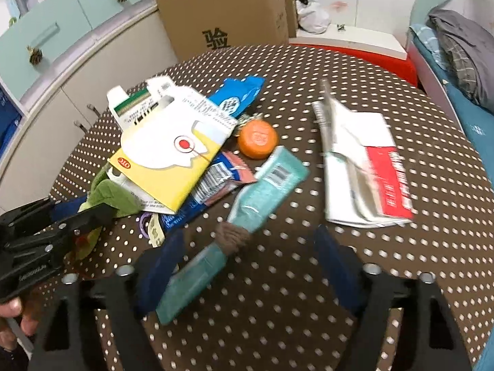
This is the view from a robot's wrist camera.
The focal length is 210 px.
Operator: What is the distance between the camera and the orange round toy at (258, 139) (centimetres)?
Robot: 15.9
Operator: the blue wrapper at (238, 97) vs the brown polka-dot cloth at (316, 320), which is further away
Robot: blue wrapper
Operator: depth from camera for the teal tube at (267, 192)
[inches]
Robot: 5.6
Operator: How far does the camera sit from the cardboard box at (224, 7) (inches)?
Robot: 22.2
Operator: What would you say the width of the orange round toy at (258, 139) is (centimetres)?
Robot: 3.1
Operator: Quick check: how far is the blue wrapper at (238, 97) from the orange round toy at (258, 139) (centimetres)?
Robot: 4.7
